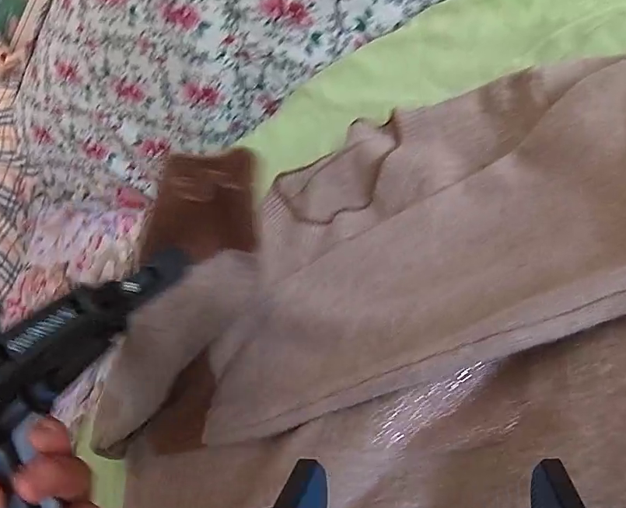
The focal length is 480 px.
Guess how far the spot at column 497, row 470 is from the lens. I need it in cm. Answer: I'd estimate 16.0 cm.
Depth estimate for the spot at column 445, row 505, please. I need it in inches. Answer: The spot at column 445, row 505 sits about 6.7 in away.
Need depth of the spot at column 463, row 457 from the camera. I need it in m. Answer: Maybe 0.178 m.
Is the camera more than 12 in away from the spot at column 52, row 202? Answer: yes
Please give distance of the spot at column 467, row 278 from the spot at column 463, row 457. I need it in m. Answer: About 0.095 m.
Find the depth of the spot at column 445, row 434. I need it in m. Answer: The spot at column 445, row 434 sits about 0.194 m away.
